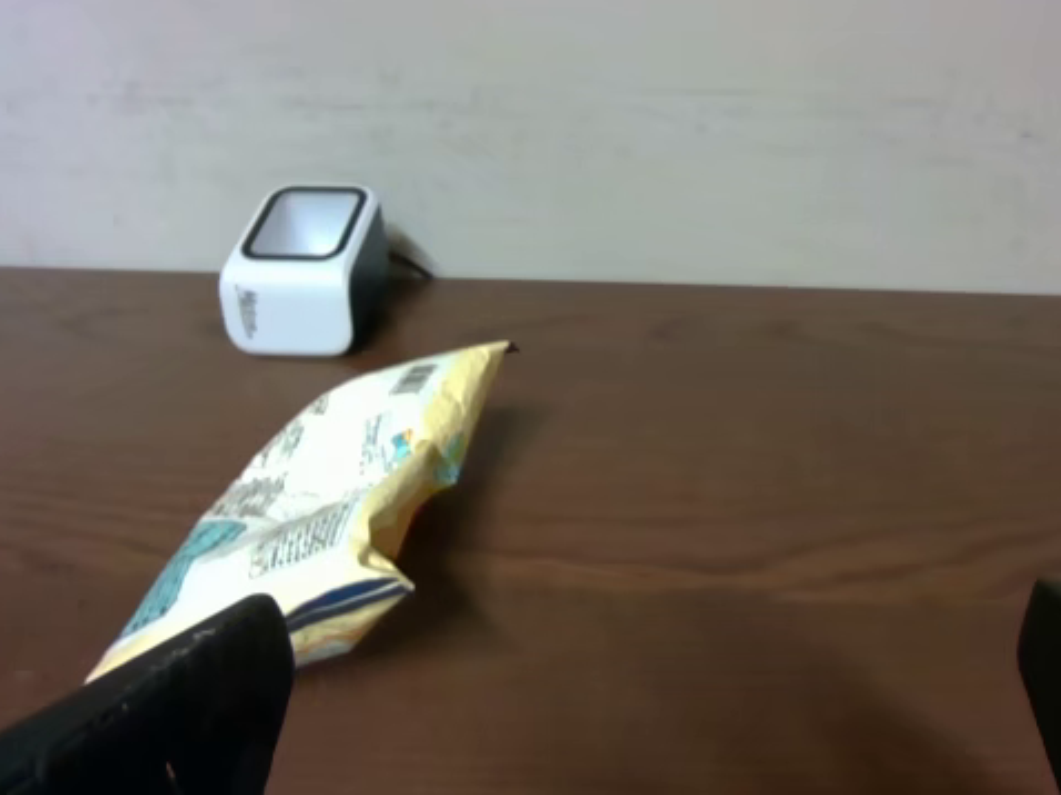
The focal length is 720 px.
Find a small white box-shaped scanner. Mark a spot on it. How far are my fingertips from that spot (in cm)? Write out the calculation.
Where the fingertips would meet: at (637, 656), depth ≈ 9.5 cm
Small white box-shaped scanner: at (307, 263), depth ≈ 47.1 cm
Forward = object depth - fingertip depth = 47.1 - 9.5 = 37.6 cm
Right of the fingertips ≈ -21.8 cm
Down from the fingertips ≈ -12.0 cm
Total distance = sqrt(forward^2 + right^2 + down^2) = sqrt(37.6^2 + (-21.8)^2 + (-12.0)^2) = 45.1 cm
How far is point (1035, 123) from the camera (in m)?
0.53
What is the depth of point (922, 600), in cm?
31.7
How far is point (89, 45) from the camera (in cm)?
53.2
